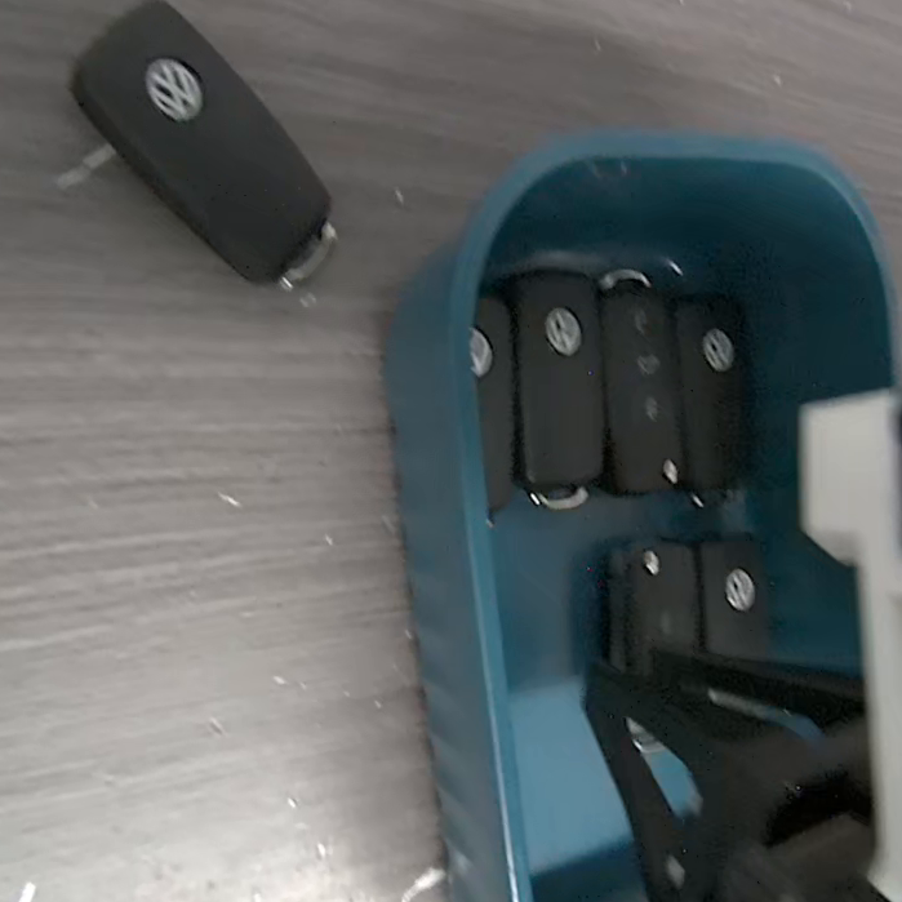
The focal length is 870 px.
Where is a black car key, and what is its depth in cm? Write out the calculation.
Position in the image: (164, 96)
Edges: (160, 194), (261, 104)
Size in pixels = √((261 − 160)² + (194 − 104)²) = 135 px
Actual size ≈ 3.4 cm
Distance from the camera = focal length × actual size ÷ size in pixels = 870 × 3.4 ÷ 135 = 21.9 cm
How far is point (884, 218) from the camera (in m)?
0.374
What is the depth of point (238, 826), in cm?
24.0
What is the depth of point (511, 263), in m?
0.261
